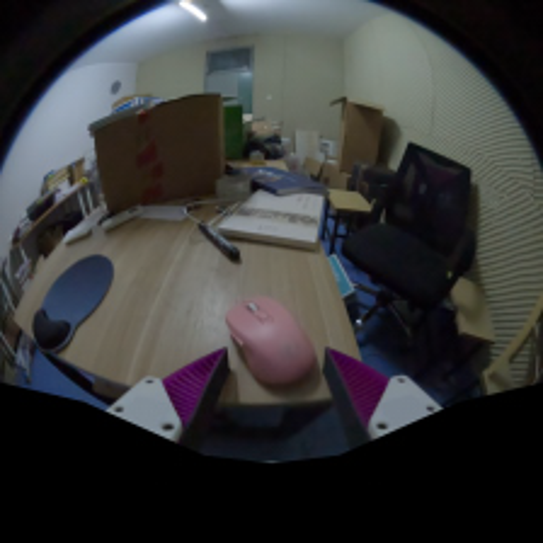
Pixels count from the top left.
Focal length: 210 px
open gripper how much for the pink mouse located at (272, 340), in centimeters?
5.9 cm
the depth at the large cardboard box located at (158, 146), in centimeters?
45.0 cm
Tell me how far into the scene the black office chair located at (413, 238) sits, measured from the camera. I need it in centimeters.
93.9 cm
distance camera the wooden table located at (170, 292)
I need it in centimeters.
27.1 cm
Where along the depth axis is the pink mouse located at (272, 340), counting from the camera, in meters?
0.178 m
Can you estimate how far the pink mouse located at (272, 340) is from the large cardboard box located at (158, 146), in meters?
0.581 m
